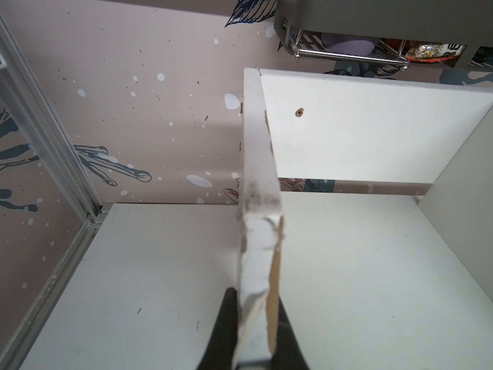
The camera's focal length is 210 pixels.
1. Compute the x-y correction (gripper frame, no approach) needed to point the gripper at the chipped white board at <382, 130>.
0.097 meters to the right, then 0.049 meters up
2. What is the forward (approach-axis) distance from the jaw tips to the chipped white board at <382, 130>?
about 0.095 meters
